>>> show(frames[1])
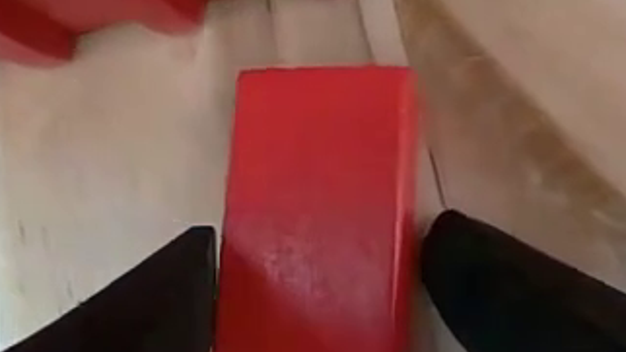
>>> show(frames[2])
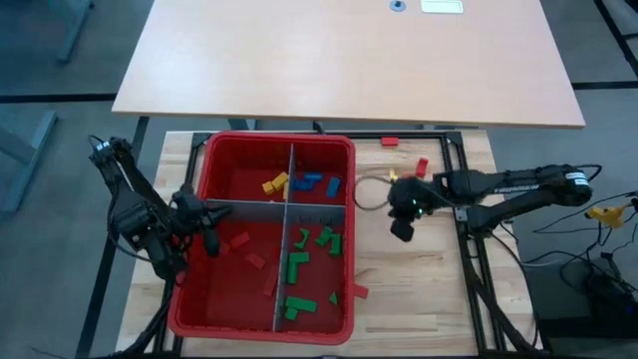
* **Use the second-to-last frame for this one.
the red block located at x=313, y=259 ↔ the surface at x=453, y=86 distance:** 4cm
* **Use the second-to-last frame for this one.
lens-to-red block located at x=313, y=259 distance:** 10cm
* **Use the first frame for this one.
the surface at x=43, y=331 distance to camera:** 7cm
